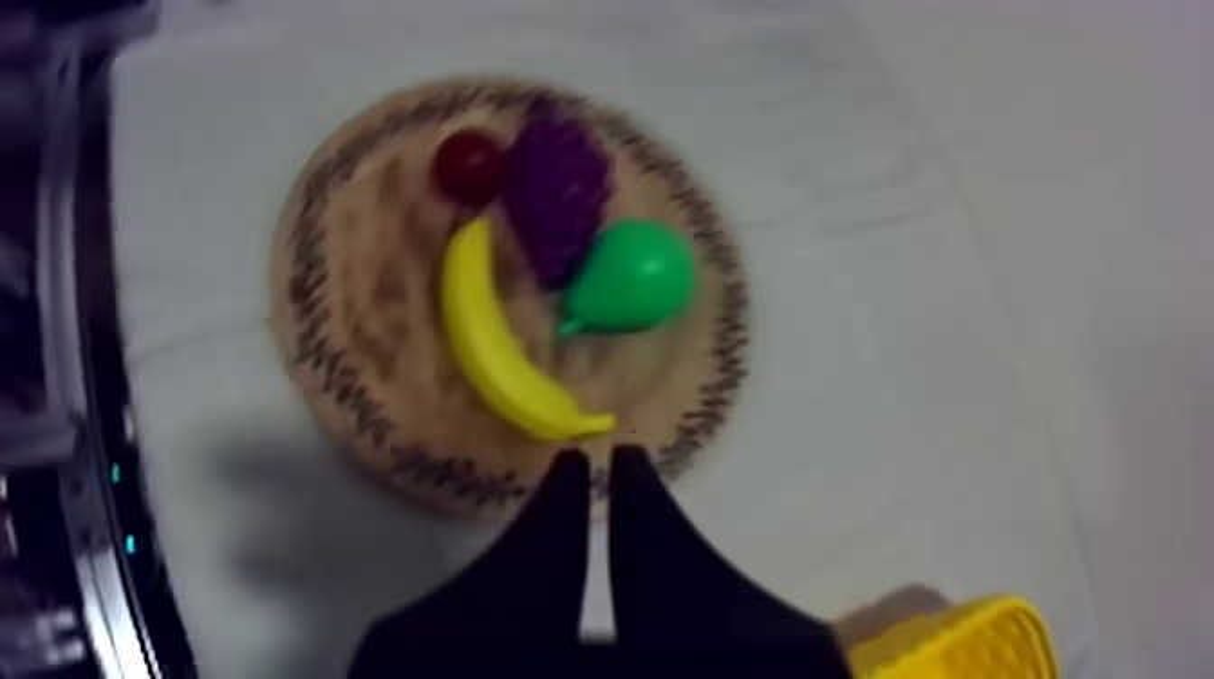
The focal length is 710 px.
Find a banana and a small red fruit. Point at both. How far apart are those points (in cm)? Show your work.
Banana: pixel (524, 394), depth ≈ 36.9 cm
Small red fruit: pixel (470, 159), depth ≈ 40.2 cm
Gap in the image plane ≈ 14.2 cm
Depth gap = 40.2 - 36.9 = 3.3 cm
Total distance = sqrt(gap in the image plane^2 + depth gap^2) = sqrt(14.2^2 + 3.3^2) = 14.6 cm
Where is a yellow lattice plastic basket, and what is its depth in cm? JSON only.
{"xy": [983, 640], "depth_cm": 41.3}
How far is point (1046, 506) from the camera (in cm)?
53.8
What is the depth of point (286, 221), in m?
0.371
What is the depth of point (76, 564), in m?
0.278
